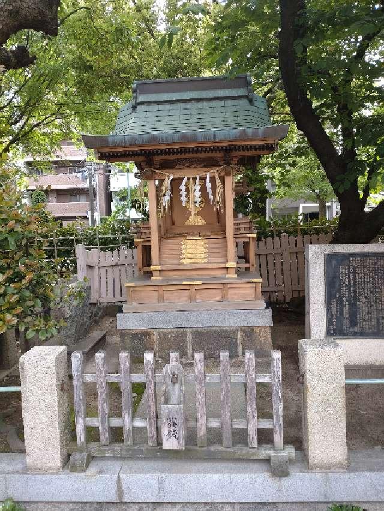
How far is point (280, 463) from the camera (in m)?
3.254
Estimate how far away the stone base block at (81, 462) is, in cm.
336.9
